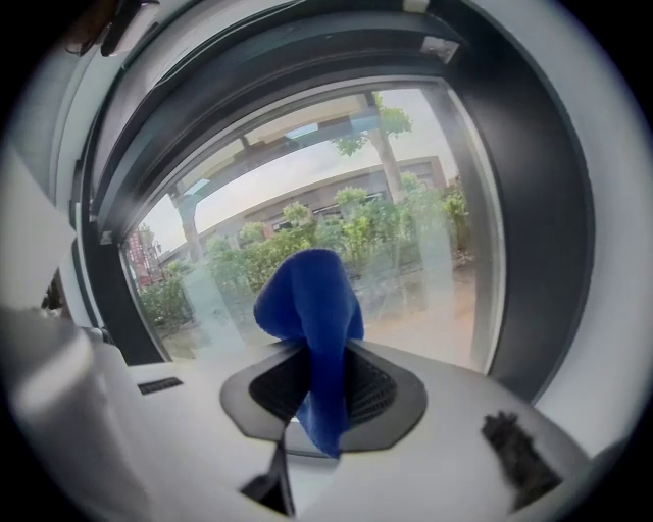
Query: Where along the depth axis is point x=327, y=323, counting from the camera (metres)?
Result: Depth: 0.090 m.
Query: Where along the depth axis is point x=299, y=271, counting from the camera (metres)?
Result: Depth: 0.102 m.
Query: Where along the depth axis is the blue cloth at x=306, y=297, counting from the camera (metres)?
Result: Depth: 0.097 m.
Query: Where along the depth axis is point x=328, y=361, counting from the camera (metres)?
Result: Depth: 0.082 m.
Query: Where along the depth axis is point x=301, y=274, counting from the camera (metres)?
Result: Depth: 0.102 m.
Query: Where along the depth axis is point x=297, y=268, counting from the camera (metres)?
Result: Depth: 0.103 m.
